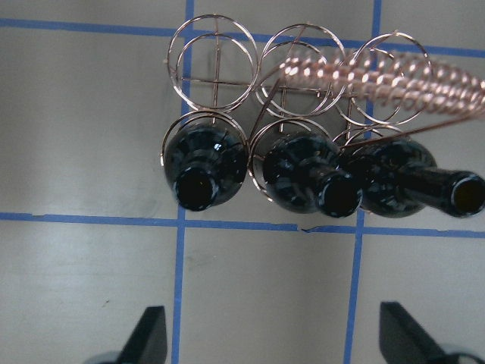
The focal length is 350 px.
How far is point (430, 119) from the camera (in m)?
0.46
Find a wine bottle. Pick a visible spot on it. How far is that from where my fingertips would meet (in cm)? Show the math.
Where the fingertips would meet: pixel (270, 311), depth ≈ 16.0 cm
Wine bottle: pixel (216, 148), depth ≈ 28.1 cm
Forward = object depth − fingertip depth = 28.1 − 16.0 = 12.1 cm
Right of the fingertips ≈ -3.5 cm
Down from the fingertips ≈ -8.5 cm
Straight-line distance = √(forward² + right² + down²) = √(12.1² + (-3.5)² + (-8.5)²) = 15.2 cm
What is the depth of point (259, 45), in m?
0.44
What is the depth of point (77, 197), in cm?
45.0
